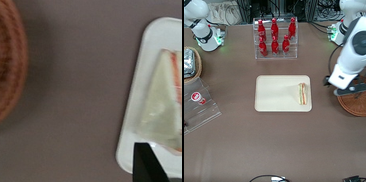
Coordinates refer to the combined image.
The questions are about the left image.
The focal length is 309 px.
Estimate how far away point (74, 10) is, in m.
0.47
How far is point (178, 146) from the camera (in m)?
0.49
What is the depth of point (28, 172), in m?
0.54
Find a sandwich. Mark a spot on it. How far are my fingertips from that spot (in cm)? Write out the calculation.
Where the fingertips would meet: pixel (45, 145), depth ≈ 16.3 cm
Sandwich: pixel (174, 103), depth ≈ 48.2 cm
Forward = object depth − fingertip depth = 48.2 − 16.3 = 31.9 cm
Right of the fingertips ≈ 17.9 cm
Down from the fingertips ≈ 3.6 cm
Total distance = √(forward² + right² + down²) = √(31.9² + 17.9² + 3.6²) = 36.8 cm
